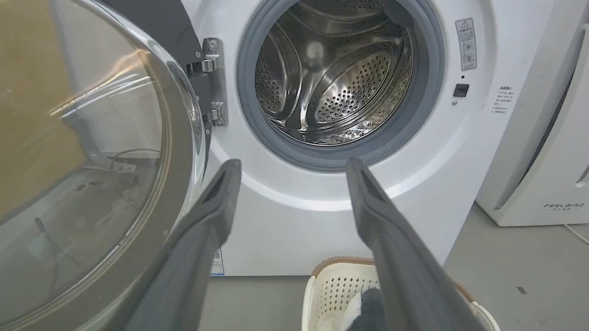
Depth of pixel column 220, row 73 from the viewer? [cm] 40.7 cm.
In this image, is pixel column 539, row 102 over 27 cm away from the camera? Write 1 for yes and 0 for no. 1
how far is it pixel column 119, row 281 to pixel column 391, row 180
[cm] 45.9 cm.
Tell me which of pixel column 524, row 193 and pixel column 461, row 177 sits nearer to the lens. Pixel column 461, row 177.
Say the depth of pixel column 119, row 281. [cm] 28.5 cm.
distance camera pixel column 233, row 319
[cm] 58.0 cm.
Looking at this photo, what's the depth of pixel column 391, row 180? [cm] 52.6 cm.
Distance from pixel column 233, row 319 to pixel column 220, row 73? [cm] 50.6 cm.
